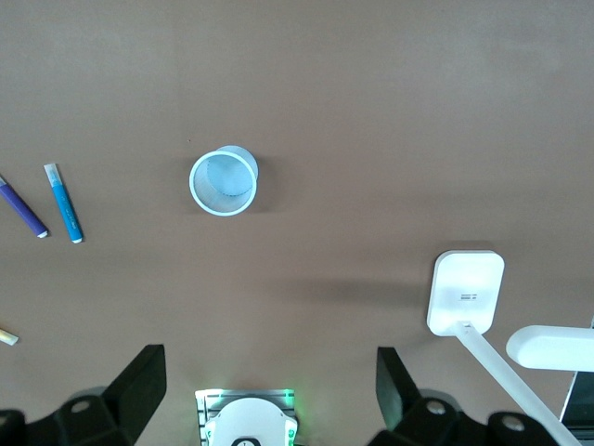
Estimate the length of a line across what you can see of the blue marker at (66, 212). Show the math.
Actual size ≈ 13.2 cm
Edges: (49, 164), (78, 242)
Size in pixels = √((78 - 49)² + (242 - 164)²) = 83 px
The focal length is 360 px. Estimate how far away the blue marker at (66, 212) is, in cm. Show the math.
Distance from the camera = focal length × actual size / size in pixels = 360 × 13.2 / 83 = 57.3 cm
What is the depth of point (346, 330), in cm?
67.8
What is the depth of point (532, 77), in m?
0.543
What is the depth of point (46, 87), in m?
0.527
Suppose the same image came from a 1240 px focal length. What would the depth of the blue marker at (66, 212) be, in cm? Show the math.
Distance from the camera = focal length × actual size / size in pixels = 1240 × 13.2 / 83 = 197.2 cm
